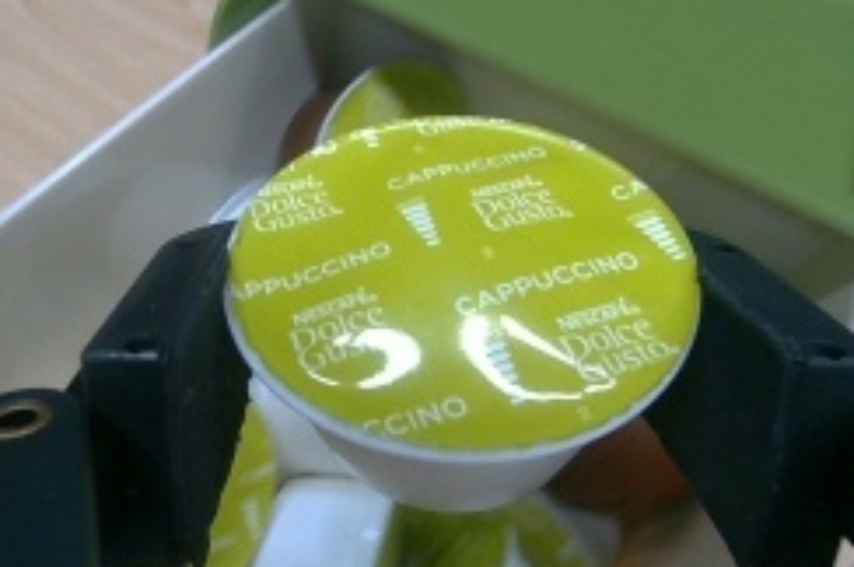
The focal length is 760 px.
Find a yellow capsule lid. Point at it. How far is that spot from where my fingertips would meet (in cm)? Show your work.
Where the fingertips would meet: at (426, 292), depth: about 11.2 cm
Yellow capsule lid: at (463, 292), depth: about 7.8 cm
Ahead = object depth - fingertip depth = 7.8 - 11.2 = -3.4 cm
Right of the fingertips: about 0.1 cm
Down from the fingertips: about -0.2 cm
Distance = sqrt(ahead^2 + right^2 + down^2) = sqrt((-3.4)^2 + 0.1^2 + (-0.2)^2) = 3.4 cm
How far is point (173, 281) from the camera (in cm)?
8.0
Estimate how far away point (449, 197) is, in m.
0.088
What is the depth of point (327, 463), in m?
0.171
